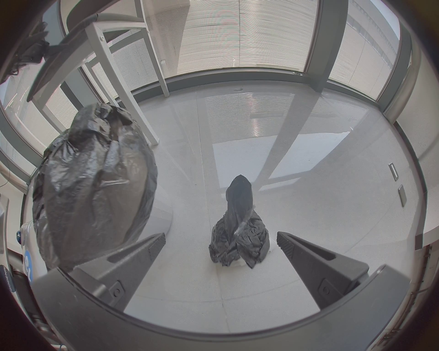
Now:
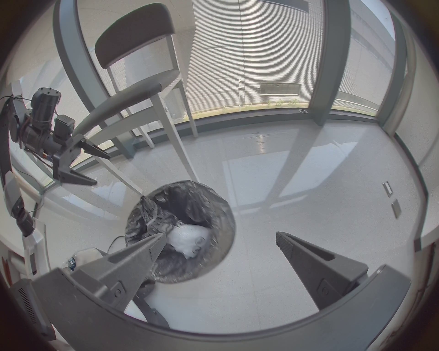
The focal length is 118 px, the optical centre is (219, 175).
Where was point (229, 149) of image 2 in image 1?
[203, 105]
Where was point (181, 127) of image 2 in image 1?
[151, 87]
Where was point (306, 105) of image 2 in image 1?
[301, 70]
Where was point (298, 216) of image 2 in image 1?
[293, 188]
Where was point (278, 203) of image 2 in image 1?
[264, 168]
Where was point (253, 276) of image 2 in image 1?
[219, 277]
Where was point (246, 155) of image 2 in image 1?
[223, 110]
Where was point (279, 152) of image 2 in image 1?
[267, 110]
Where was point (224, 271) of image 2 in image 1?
[176, 264]
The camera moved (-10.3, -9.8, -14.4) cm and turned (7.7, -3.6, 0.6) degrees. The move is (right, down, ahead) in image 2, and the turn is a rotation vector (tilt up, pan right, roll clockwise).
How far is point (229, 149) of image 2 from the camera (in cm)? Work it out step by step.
Match in image 1: (203, 105)
Lens distortion: too large to triangulate
Depth by eye ≈ 68.0 cm
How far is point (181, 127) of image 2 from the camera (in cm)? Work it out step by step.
Match in image 1: (151, 87)
Lens distortion: too large to triangulate
Depth by eye ≈ 75.6 cm
